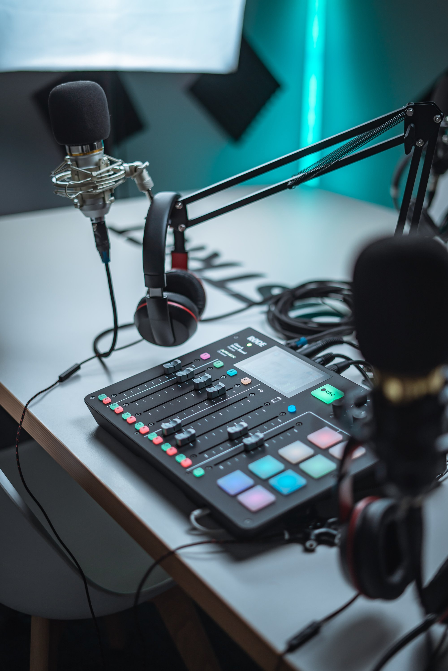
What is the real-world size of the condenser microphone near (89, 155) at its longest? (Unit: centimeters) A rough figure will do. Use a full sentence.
Physically, the condenser microphone near (89, 155) is about 24 centimeters in length.
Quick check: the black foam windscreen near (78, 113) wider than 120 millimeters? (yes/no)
no
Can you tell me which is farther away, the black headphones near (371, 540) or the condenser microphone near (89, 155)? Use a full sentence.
Of the black headphones near (371, 540) and the condenser microphone near (89, 155), the one sitting further away is the condenser microphone.
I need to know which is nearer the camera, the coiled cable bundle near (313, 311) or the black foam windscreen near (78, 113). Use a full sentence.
Between the coiled cable bundle near (313, 311) and the black foam windscreen near (78, 113), the lens is nearest to the black foam windscreen.
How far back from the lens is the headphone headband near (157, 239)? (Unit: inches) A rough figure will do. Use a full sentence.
The headphone headband near (157, 239) appears at a camera distance of 40 inches.
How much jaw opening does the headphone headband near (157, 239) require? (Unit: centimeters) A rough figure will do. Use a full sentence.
In reality, the headphone headband near (157, 239) is 3 centimeters wide.
